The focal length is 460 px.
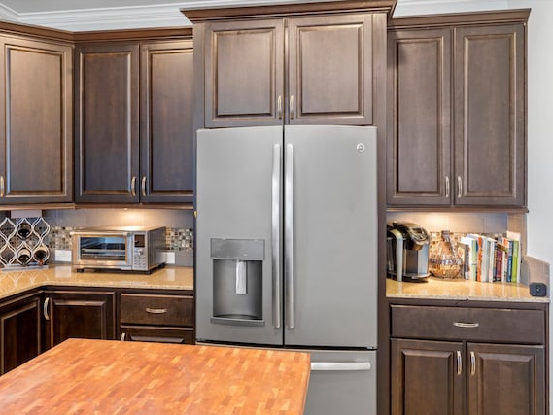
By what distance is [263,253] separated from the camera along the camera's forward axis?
2284mm

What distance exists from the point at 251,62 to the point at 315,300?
1.30 metres

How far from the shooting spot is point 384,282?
2373mm

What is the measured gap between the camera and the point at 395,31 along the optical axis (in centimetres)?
270

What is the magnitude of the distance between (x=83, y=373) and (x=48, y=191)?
1934 mm

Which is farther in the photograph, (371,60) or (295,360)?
(371,60)

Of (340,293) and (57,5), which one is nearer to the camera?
(340,293)

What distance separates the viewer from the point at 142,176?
9.47ft

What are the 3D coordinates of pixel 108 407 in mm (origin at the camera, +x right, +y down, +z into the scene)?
(-396, 471, 1061)

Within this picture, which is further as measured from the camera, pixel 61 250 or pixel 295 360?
pixel 61 250

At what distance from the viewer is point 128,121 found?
9.45 feet

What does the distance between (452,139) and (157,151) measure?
5.85 ft

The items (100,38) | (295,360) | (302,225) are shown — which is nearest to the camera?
(295,360)

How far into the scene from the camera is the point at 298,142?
2272 mm

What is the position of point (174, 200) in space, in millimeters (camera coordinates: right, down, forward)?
(-647, -43, 2867)

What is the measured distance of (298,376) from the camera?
4.19 feet

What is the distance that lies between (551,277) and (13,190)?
10.1 ft

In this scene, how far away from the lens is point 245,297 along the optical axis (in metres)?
2.37

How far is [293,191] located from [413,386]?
1.19 m

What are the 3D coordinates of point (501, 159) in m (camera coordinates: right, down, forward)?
(1.28, -0.27, 2.64)

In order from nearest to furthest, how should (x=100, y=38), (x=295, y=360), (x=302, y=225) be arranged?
(x=295, y=360), (x=302, y=225), (x=100, y=38)

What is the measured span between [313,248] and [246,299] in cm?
45

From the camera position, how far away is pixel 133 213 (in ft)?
10.8
